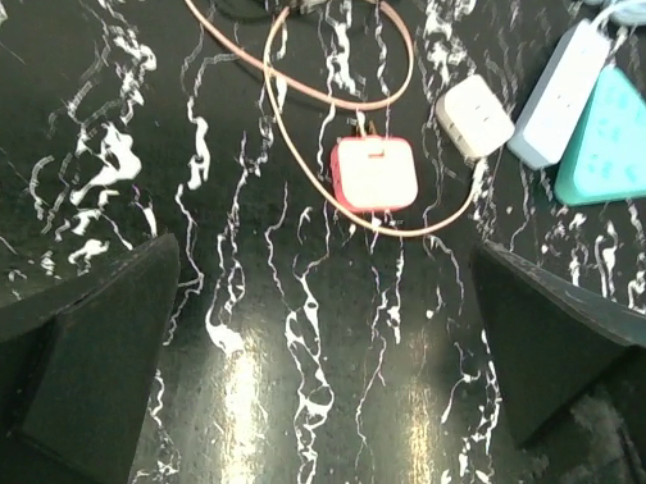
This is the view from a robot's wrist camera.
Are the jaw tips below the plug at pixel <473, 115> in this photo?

yes

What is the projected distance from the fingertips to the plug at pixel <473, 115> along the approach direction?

about 9.7 inches

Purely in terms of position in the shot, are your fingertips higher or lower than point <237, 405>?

higher

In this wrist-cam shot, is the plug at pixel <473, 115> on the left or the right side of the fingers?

right

